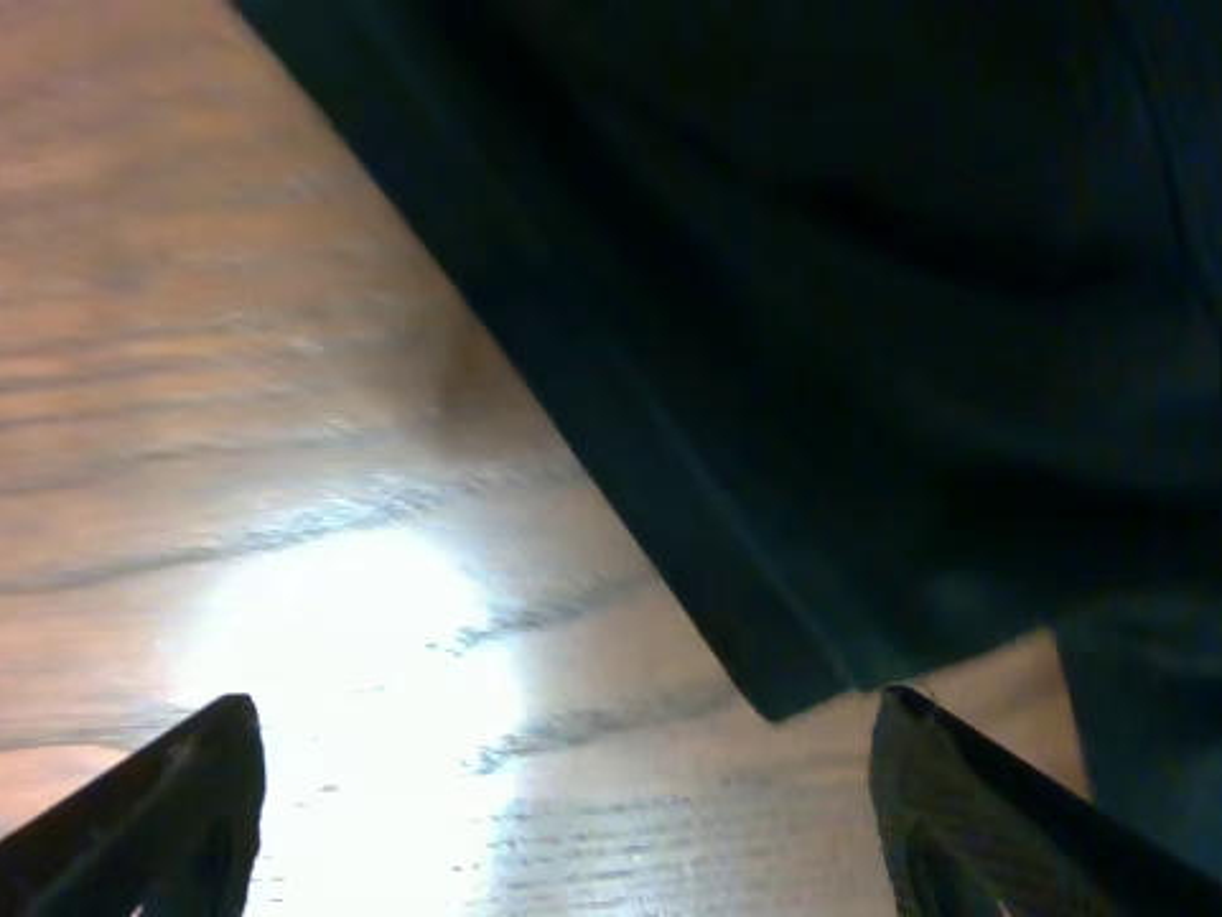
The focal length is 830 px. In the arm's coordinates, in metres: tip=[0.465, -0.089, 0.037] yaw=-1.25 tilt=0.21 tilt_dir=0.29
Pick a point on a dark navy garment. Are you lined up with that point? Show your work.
Dark navy garment: at (910, 263)
Going straight down, the gripper lands at: (559, 598)
Gap right in the image ~ 0.054 m
Gap up in the image ~ 0.056 m
Image right, in the arm's axes = (cos(yaw), sin(yaw)) = (cos(-1.25), sin(-1.25)) = (0.315, -0.949)
Image up, in the arm's axes = (-sin(yaw), cos(yaw)) = (0.949, 0.315)
Move = gap right * image right + gap up * image up = 0.054 * (0.315, -0.949) + 0.056 * (0.949, 0.315) = (0.070, -0.034) m
Goal = tip + move = (0.465, -0.089) + (0.070, -0.034) = (0.535, -0.123) m
Length of the move = sqrt(0.070**2 + (-0.034)**2) = 0.078 m
Lined up (within 0.02 m)? 0.078 >= 0.02, so no
